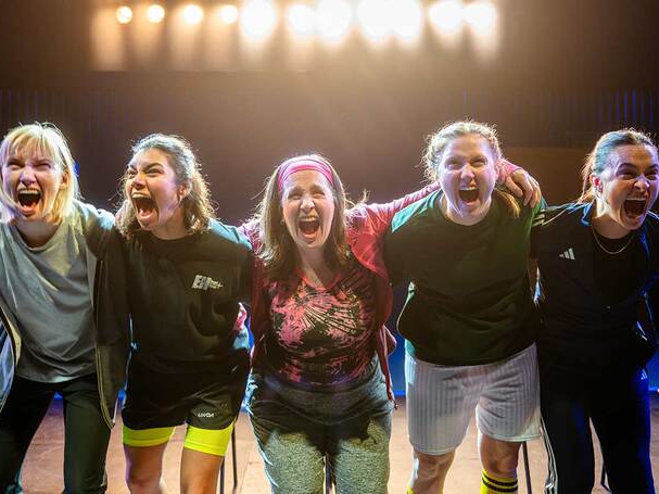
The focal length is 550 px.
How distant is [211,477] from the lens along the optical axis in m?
2.00

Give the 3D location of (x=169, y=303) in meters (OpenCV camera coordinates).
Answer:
(-0.58, 0.21, 2.02)

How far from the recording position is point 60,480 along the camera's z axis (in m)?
3.09

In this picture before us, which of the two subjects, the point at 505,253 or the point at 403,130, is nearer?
the point at 505,253

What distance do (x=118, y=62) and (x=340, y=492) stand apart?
7107 mm

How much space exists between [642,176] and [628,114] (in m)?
6.45

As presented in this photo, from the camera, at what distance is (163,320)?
202 cm

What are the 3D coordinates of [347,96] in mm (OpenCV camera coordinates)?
(249, -2046, 7505)

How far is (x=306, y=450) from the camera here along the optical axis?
1.91m

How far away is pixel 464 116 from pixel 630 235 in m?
5.88

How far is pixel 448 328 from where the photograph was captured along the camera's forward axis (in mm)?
2124

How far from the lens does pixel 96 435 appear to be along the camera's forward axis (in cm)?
192

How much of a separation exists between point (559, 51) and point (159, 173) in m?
6.90

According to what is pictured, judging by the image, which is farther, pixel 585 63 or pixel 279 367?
pixel 585 63

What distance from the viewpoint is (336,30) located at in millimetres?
7373

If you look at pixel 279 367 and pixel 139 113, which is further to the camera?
pixel 139 113

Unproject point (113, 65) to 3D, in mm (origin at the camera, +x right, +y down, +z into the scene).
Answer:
(-2935, -2463, 7473)

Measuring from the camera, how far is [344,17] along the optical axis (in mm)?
7324

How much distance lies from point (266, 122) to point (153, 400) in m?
6.05

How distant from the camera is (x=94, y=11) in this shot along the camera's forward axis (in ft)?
24.0

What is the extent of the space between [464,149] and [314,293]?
79 cm
